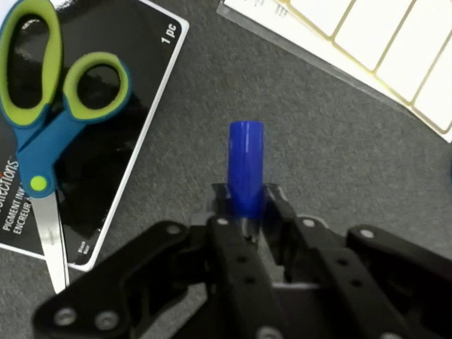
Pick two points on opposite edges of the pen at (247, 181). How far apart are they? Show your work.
Actual size ≈ 1.6 cm
Opposite edges: (227, 181), (262, 181)
Size in pixels = 262 - 227 = 35 px
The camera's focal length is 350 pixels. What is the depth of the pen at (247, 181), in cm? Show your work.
Distance = focal length × actual size / size in pixels = 350 × 1.6 / 35 = 16.0 cm
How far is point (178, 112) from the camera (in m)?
0.267
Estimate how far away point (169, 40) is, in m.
0.243
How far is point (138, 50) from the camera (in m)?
0.238
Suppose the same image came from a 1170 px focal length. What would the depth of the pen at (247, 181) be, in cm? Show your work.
Distance = focal length × actual size / size in pixels = 1170 × 1.6 / 35 = 53.5 cm
